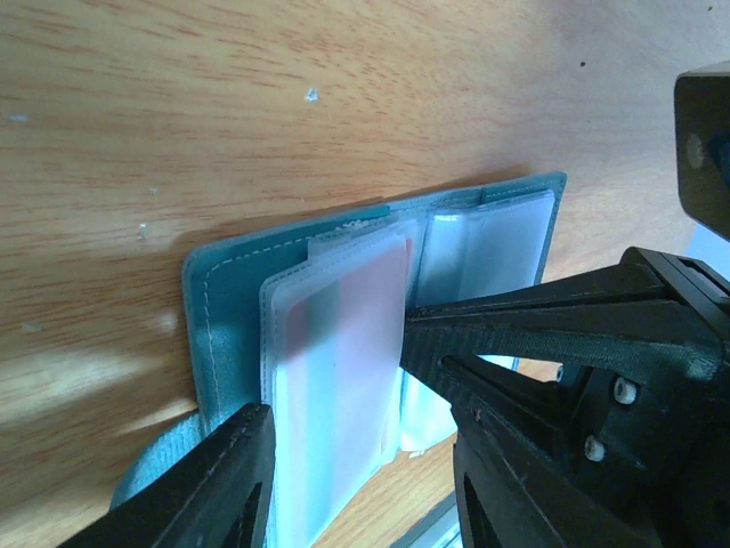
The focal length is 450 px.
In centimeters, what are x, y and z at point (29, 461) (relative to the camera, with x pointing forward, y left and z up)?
(8.0, 6.0, -3.5)

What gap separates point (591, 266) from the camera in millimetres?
291

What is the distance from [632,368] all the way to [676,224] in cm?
44.7

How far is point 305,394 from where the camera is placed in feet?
0.366

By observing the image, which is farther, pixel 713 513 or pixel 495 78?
pixel 495 78

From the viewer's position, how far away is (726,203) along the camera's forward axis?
0.395 feet

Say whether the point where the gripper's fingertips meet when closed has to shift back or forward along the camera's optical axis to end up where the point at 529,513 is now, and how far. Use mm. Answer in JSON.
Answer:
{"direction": "back", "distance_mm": 36}

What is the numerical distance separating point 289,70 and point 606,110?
0.610 ft

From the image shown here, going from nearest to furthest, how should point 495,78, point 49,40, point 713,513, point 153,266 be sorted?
point 49,40
point 153,266
point 713,513
point 495,78

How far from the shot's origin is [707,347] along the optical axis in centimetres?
10.2

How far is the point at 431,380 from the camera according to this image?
141 millimetres

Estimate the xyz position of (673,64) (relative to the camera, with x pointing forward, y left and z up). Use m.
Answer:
(0.261, -0.184, 0.122)

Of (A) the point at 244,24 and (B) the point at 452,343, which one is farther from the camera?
(B) the point at 452,343

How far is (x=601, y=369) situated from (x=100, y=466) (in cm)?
12.6

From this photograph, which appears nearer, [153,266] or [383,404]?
[153,266]

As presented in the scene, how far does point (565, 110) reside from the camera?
0.182 metres

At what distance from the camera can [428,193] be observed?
0.136 metres

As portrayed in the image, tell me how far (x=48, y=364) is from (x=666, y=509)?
0.486 ft

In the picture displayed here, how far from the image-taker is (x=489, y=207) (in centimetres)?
15.6

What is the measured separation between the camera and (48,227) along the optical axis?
6.9cm

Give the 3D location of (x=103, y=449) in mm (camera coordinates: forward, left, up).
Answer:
(90, 52, -36)

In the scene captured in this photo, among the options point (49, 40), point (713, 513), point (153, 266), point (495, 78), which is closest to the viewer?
point (49, 40)

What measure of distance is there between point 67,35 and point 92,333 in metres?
0.048

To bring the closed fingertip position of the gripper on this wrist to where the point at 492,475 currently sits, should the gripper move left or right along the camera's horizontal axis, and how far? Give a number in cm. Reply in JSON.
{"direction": "right", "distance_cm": 2.1}

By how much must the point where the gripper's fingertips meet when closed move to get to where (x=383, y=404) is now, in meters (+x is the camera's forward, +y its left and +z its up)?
(0.050, -0.007, -0.010)

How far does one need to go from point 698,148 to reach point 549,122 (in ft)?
0.196

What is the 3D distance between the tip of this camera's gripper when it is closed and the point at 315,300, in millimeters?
30
